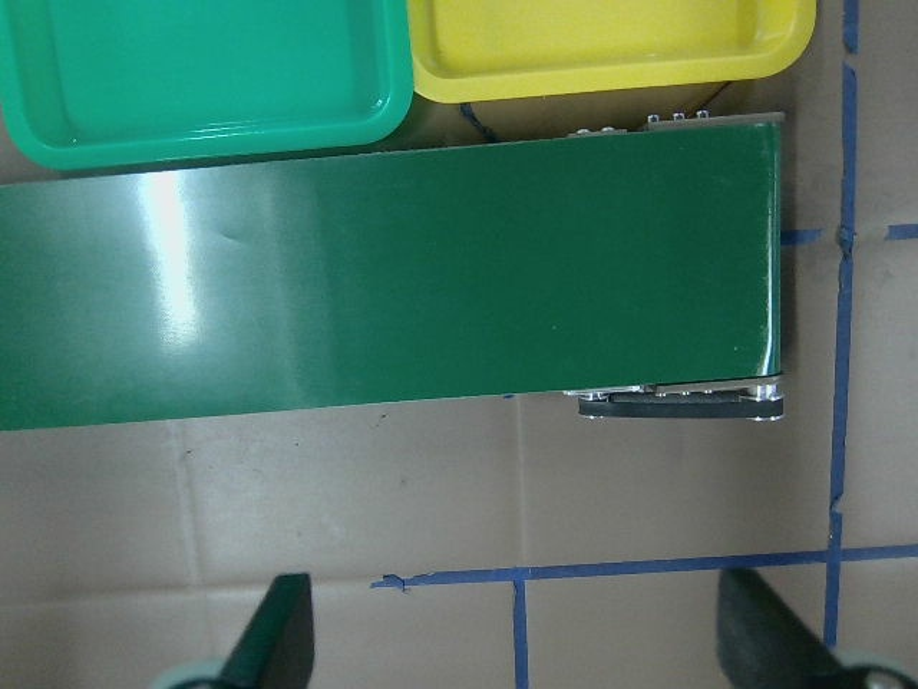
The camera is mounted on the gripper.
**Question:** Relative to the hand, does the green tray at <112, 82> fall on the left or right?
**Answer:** left

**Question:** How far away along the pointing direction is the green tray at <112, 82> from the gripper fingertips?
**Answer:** approx. 304mm

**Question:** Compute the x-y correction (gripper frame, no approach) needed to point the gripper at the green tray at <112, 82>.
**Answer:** 248mm left / 207mm up

